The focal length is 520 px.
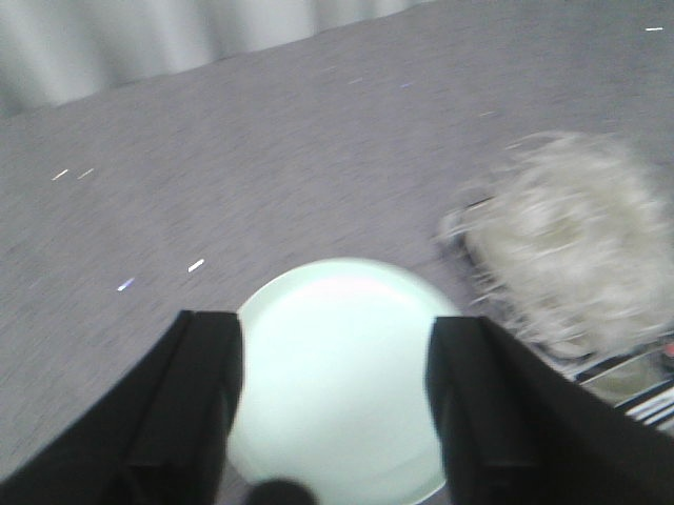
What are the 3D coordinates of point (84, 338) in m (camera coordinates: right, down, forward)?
(-0.193, 0.083, 0.398)

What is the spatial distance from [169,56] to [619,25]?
53.3 centimetres

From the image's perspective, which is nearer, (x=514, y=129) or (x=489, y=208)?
(x=489, y=208)

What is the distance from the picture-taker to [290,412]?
0.358 meters

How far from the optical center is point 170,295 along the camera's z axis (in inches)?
16.45

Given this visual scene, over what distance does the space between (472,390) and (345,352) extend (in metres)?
0.303

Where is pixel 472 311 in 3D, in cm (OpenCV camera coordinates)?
(10.4, 6.4, 40.1)

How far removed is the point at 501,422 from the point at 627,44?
65.4 centimetres

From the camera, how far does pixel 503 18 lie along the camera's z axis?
64.3 cm

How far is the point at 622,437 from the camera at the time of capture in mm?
68

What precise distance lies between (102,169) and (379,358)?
324 millimetres

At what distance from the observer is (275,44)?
62.0cm

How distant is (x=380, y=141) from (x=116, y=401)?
18.13 inches

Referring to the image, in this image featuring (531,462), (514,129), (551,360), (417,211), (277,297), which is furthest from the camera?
(514,129)

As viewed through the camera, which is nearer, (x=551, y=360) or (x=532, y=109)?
(x=551, y=360)

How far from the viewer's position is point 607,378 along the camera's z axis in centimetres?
35.0

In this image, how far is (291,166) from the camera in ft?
1.644

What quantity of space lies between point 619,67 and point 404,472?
0.495 m

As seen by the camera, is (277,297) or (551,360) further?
(277,297)

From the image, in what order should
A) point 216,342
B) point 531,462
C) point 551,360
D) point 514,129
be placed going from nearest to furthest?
point 531,462
point 216,342
point 551,360
point 514,129

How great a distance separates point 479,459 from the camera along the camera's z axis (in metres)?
0.076

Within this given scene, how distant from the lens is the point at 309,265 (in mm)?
408

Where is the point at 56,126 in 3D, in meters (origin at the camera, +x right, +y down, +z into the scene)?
(-0.292, -0.106, 0.541)
